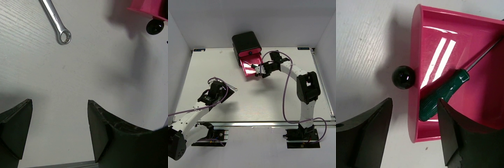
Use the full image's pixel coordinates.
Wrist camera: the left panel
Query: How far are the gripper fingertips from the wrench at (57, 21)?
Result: Looks like 129 mm.
